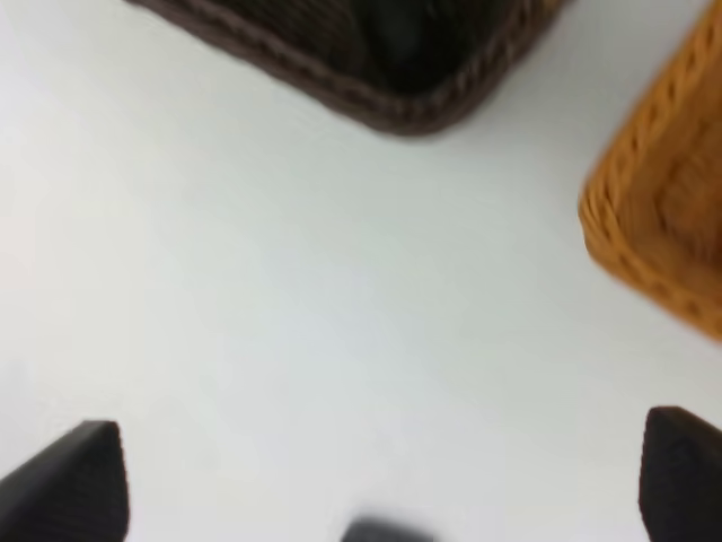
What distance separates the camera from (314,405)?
349 mm

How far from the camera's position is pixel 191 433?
0.360 meters

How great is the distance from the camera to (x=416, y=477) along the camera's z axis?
13.38 inches

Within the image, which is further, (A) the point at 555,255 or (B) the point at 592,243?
(A) the point at 555,255

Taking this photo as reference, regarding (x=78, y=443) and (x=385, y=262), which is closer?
(x=78, y=443)

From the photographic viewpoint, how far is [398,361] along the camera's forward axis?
1.125ft

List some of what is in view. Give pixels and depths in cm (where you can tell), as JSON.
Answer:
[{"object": "eraser", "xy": [384, 531]}, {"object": "orange basket", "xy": [659, 220], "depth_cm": 29.3}, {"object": "dark basket", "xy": [372, 69]}]

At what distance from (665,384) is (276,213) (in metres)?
0.208

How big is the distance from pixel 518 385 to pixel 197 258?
17.7 centimetres

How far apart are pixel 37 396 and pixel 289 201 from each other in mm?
175

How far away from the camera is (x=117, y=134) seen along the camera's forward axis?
1.216ft

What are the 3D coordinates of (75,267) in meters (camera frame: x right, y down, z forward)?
(-0.154, -0.005, 0.373)

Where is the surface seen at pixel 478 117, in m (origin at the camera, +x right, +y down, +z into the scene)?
(0.060, -0.079, 0.340)

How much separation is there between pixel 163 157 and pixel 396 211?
5.11 inches

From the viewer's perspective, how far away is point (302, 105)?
354mm

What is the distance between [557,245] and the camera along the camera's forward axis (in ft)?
1.093

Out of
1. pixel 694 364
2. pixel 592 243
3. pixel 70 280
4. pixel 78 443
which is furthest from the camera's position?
pixel 70 280

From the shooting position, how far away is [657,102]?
0.843ft
